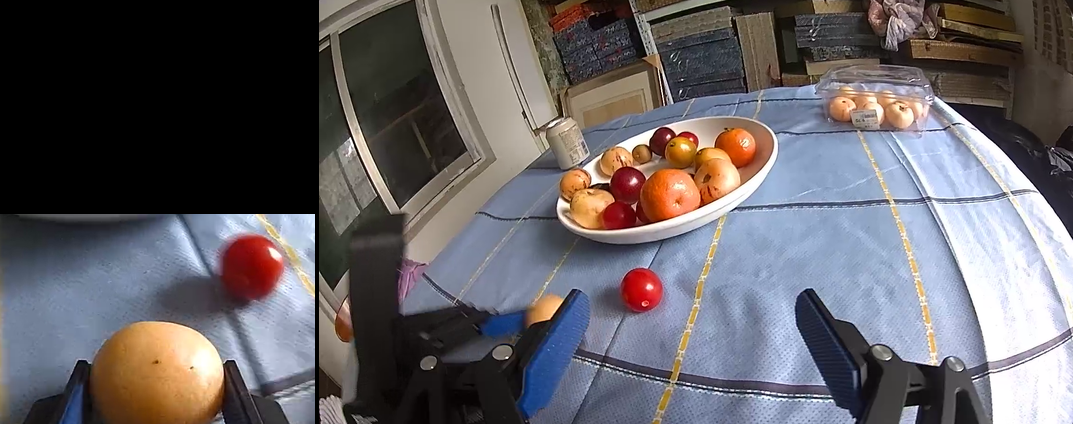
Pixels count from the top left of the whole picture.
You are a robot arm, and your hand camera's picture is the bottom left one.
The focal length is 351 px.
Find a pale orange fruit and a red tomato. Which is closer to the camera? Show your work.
Pale orange fruit: at (157, 382), depth ≈ 9.9 cm
Red tomato: at (250, 266), depth ≈ 15.0 cm
Comparison: 9.9 < 15.0
Answer: pale orange fruit
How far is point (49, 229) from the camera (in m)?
0.19
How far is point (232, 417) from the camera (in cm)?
9.8
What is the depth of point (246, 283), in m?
0.15
